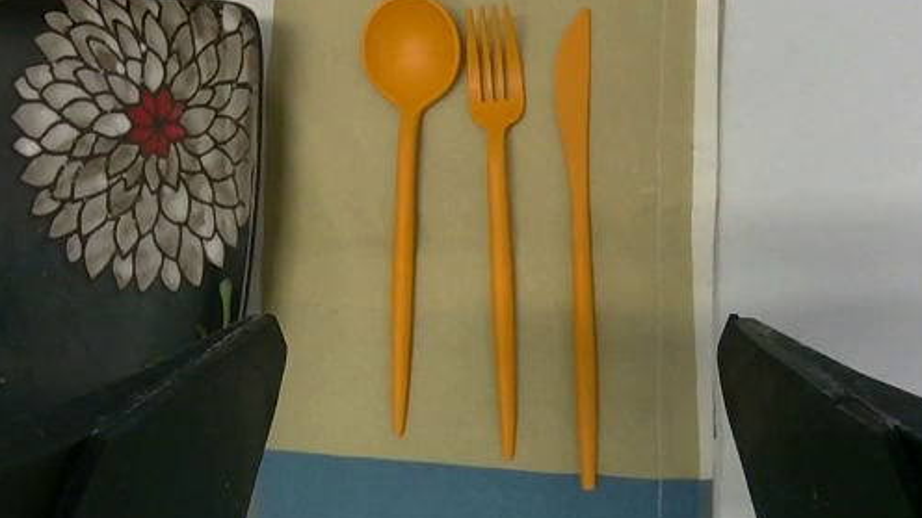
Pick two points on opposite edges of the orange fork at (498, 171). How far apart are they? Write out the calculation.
Physical span ≈ 18.0 cm
Endpoints: (493, 8), (509, 457)
Span in the image = √((509 − 493)² + (457 − 8)²) = 449 px
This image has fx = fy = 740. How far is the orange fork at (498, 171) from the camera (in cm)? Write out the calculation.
Distance = focal length × physical span ÷ span in the image = 740 × 18.0 ÷ 449 = 29.7 cm
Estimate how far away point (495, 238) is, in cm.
29.0
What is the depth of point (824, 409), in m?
0.097
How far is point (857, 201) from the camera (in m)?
0.276
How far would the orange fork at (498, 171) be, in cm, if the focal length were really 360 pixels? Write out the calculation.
Distance = focal length × physical span ÷ span in the image = 360 × 18.0 ÷ 449 = 14.4 cm
